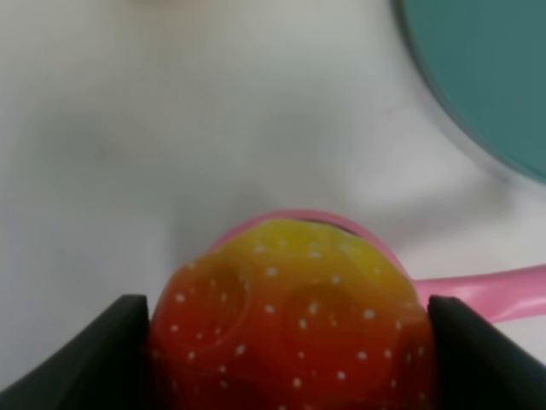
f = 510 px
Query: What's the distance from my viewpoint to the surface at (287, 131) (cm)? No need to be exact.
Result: From where the picture was taken, the surface at (287, 131) is about 22 cm away.
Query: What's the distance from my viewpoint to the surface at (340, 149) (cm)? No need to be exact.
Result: From where the picture was taken, the surface at (340, 149) is about 23 cm away.
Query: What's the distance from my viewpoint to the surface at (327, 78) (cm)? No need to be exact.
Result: From where the picture was taken, the surface at (327, 78) is about 23 cm away.
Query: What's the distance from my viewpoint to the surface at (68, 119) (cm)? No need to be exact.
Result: From where the picture was taken, the surface at (68, 119) is about 22 cm away.
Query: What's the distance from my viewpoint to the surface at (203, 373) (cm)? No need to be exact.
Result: From where the picture was taken, the surface at (203, 373) is about 9 cm away.
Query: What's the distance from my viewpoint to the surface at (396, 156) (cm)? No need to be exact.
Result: From where the picture was taken, the surface at (396, 156) is about 23 cm away.
